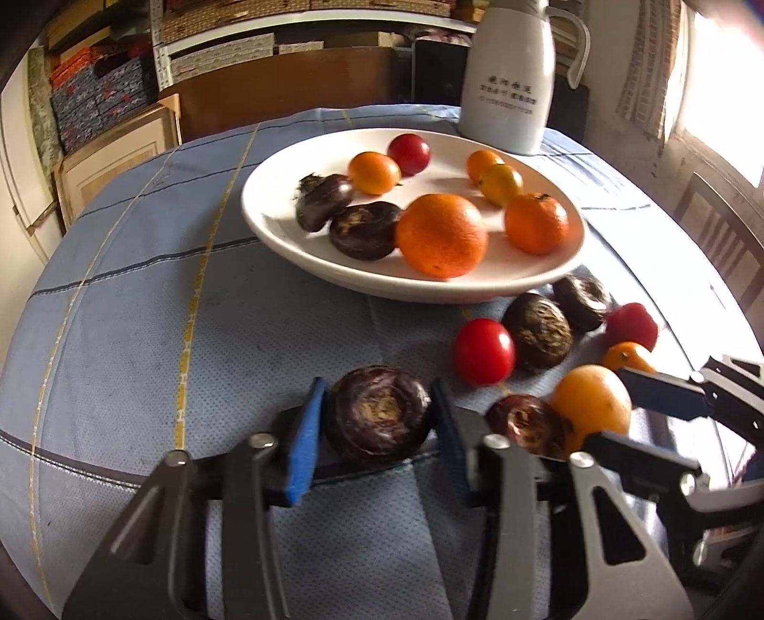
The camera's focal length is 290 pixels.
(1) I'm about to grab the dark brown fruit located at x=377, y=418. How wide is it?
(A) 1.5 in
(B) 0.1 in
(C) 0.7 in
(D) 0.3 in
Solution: A
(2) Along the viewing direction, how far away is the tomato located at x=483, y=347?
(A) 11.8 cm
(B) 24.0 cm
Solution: A
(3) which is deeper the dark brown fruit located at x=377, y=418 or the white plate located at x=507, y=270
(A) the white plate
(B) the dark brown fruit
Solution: A
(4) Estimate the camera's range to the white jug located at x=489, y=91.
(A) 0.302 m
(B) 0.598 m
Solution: A
